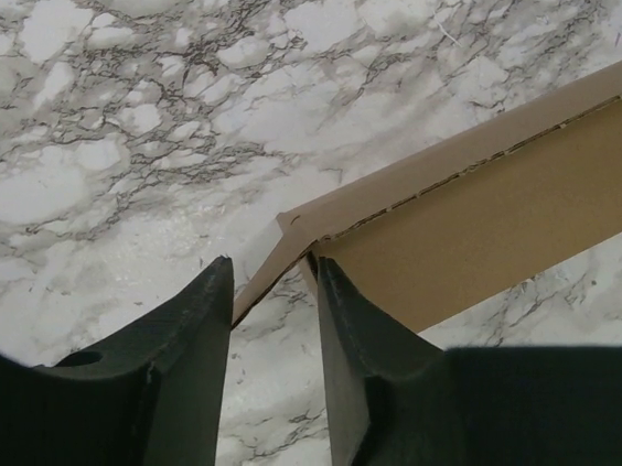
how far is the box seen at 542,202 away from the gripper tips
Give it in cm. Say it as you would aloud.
twelve centimetres

